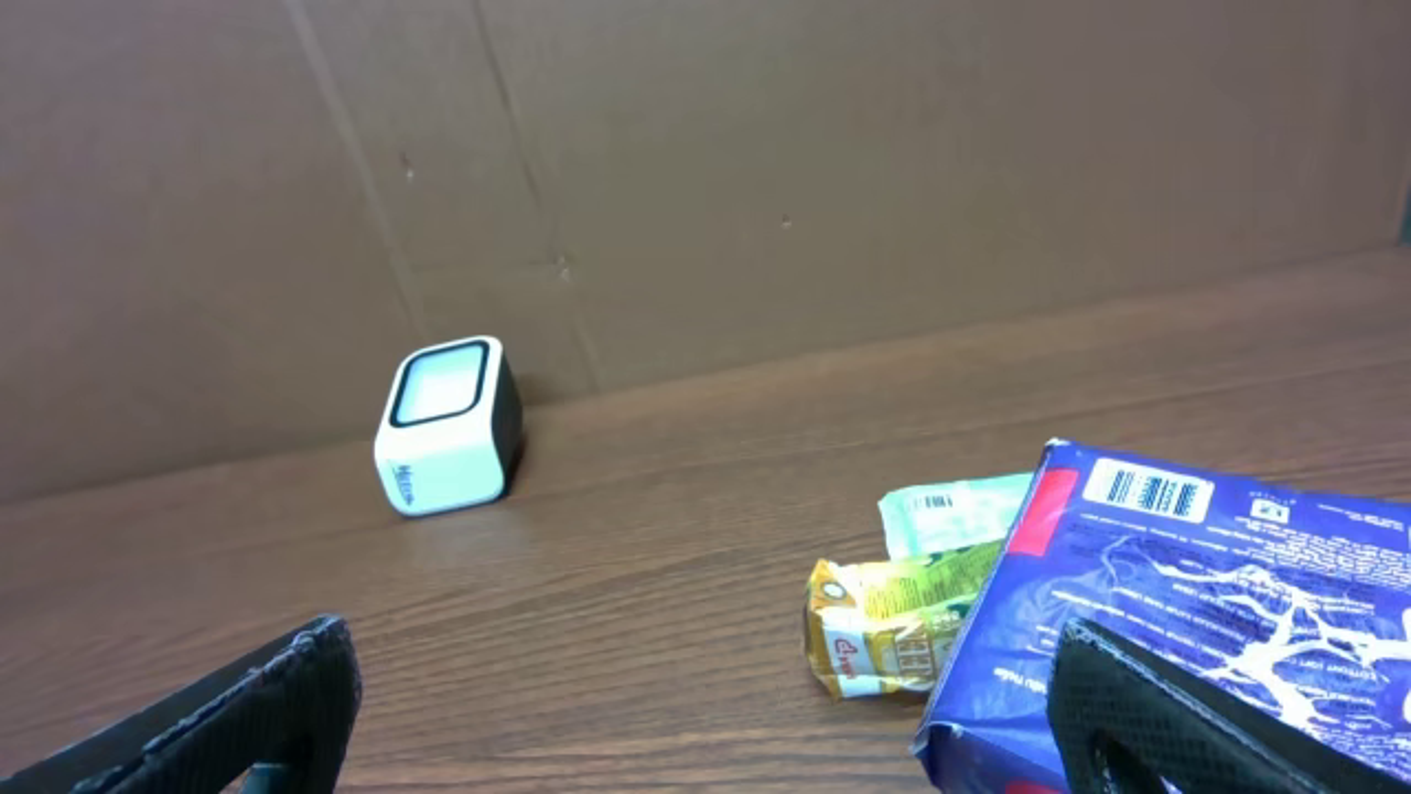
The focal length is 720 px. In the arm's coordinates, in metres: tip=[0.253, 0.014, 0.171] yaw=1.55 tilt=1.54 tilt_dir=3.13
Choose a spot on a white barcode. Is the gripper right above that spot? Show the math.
White barcode: at (1129, 486)
Going straight down, the gripper lands: below the picture
Error right in the picture ≈ 0.120 m
Error up in the picture ≈ 0.119 m
Picture right, in the arm's axes = (cos(yaw), sin(yaw)) = (cos(1.55), sin(1.55)) = (0.021, 1.000)
Picture up, in the arm's axes = (-sin(yaw), cos(yaw)) = (-1.000, 0.021)
Move = error right * picture right + error up * picture up = 0.120 * (0.021, 1.000) + 0.119 * (-1.000, 0.021) = (-0.116, 0.122) m
New position = tip + move = (0.253, 0.014) + (-0.116, 0.122) = (0.137, 0.136) m
Distance to move = sqrt((-0.116)^2 + 0.122^2) = 0.168 m
Lined up (within 0.02 m)? 0.168 >= 0.02, so no
